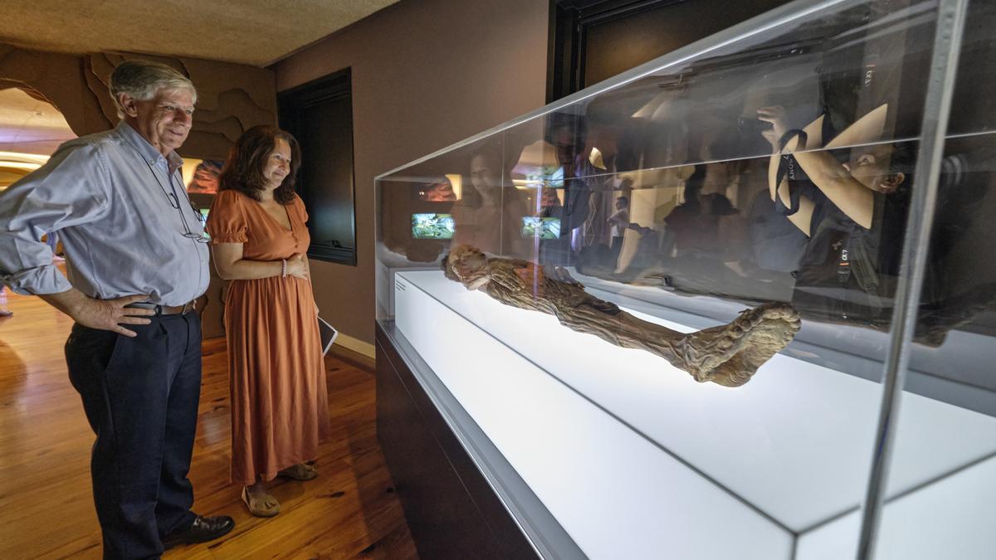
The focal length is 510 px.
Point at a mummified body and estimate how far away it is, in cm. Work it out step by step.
Pixel: (626, 328)
Edge pixels: (443, 269), (775, 353)
Size in the image = sqrt((775 - 443)^2 + (353 - 269)^2) = 342 px
True size: about 94.0 cm
Distance = focal length * true size / size in the image = 510 * 94.0 / 342 = 140.2 cm
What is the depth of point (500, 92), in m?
3.261
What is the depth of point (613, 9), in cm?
272.6
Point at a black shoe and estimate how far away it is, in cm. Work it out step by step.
Pixel: (199, 531)
Edge pixels: (163, 542), (234, 520)
Size in the image = sqrt((234 - 163)^2 + (542 - 520)^2) = 74 px
True size: about 32.1 cm
Distance = focal length * true size / size in the image = 510 * 32.1 / 74 = 221.2 cm
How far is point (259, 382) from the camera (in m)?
2.337
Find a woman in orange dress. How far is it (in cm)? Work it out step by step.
Pixel: (267, 315)
Edge pixels: (255, 127), (279, 509)
Size in the image = sqrt((279 - 255)^2 + (509 - 127)^2) = 383 px
True size: about 173.6 cm
Distance = focal length * true size / size in the image = 510 * 173.6 / 383 = 231.2 cm
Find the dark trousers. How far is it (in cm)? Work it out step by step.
Pixel: (139, 426)
Edge pixels: (139, 325), (139, 556)
Size in the image = 556 - 325 = 231 px
True size: about 83.7 cm
Distance = focal length * true size / size in the image = 510 * 83.7 / 231 = 184.8 cm
